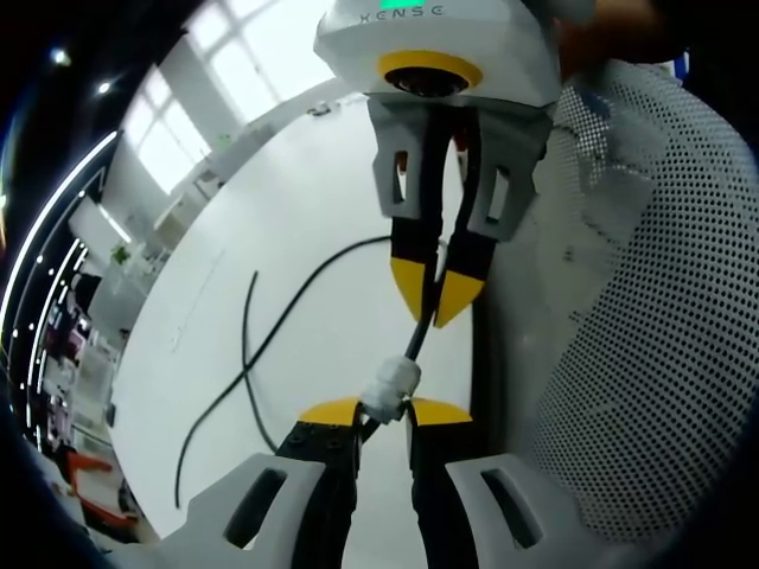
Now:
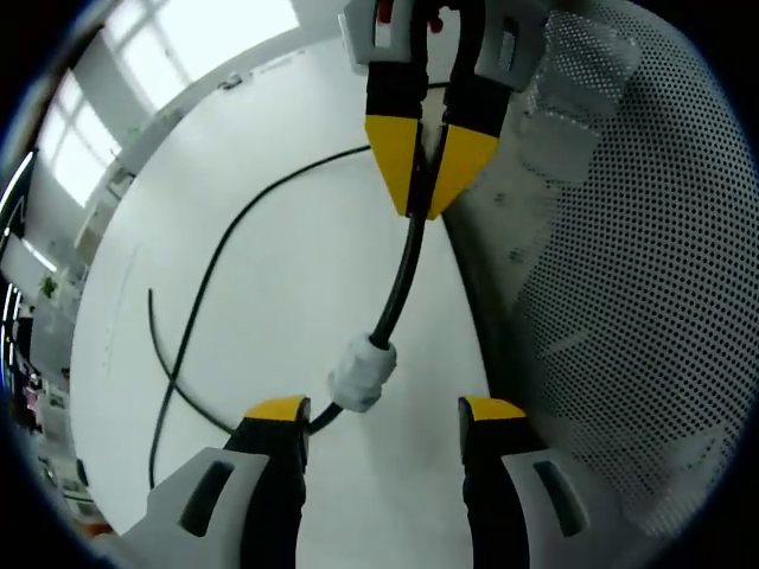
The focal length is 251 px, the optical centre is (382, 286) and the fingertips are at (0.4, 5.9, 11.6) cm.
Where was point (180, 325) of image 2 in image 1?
[265, 328]
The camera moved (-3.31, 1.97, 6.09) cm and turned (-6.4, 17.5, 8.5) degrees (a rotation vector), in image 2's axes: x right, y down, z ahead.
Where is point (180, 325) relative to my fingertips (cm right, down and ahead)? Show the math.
Match in image 1: (265, 328)
Lens distortion: too large to triangulate
Depth by eye ≈ 21.7 cm
Right of the camera ≈ -23.1 cm
Down from the camera ≈ 4.5 cm
From the fingertips = (right, down, depth) - fingertips = (-23.1, 4.5, 21.7) - (0.4, 5.9, 11.6) = (-23.5, -1.4, 10.1) cm
Between the fingers? no
